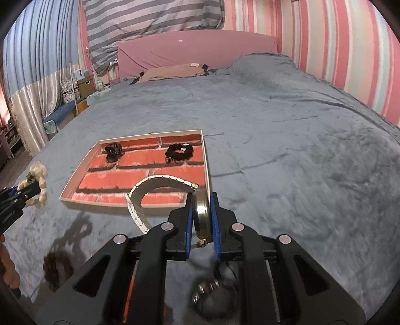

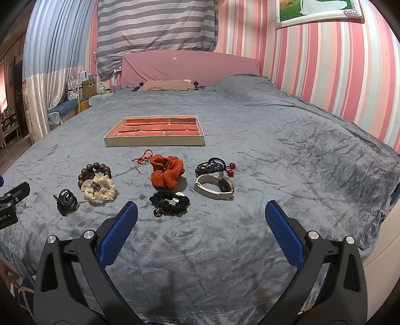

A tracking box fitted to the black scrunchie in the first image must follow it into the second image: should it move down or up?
down

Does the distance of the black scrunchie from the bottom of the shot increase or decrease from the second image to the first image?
increase

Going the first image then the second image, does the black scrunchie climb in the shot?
no

